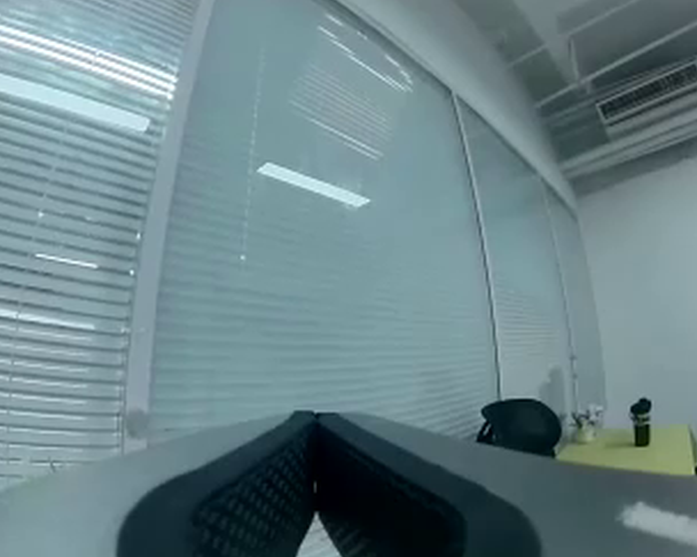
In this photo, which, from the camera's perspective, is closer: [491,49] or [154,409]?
[154,409]

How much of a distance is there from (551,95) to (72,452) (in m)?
3.700

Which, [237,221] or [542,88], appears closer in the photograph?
[237,221]

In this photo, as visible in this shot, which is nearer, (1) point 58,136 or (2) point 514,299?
(1) point 58,136

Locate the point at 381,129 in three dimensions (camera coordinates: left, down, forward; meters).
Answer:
(-0.105, -0.441, 0.974)

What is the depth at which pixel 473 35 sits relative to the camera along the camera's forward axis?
6.612 ft

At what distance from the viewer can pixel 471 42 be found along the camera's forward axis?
191.3 cm

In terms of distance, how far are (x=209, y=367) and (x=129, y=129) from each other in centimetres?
42.3

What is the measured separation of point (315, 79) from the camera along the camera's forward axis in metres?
0.826

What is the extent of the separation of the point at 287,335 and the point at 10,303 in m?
0.442

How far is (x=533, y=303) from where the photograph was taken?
1.508 m

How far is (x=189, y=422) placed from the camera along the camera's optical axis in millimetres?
469

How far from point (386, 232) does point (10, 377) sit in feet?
2.652

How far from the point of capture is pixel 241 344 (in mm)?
556

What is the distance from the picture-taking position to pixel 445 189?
115.4 cm

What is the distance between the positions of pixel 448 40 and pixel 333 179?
4.761ft

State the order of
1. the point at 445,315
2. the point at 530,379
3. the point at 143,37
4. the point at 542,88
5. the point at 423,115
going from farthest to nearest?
the point at 542,88
the point at 530,379
the point at 423,115
the point at 445,315
the point at 143,37

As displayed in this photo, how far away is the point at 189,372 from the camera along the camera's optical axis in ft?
1.594

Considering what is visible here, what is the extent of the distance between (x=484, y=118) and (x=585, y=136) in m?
2.025

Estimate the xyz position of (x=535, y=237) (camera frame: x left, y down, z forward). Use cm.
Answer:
(-99.7, -20.7, 174.8)

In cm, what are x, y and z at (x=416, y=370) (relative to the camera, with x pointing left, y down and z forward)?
(-16.8, 22.6, 84.5)

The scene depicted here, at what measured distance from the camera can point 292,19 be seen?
82.1cm

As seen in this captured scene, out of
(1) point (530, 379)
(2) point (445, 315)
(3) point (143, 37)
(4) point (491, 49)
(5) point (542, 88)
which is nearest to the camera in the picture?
(3) point (143, 37)
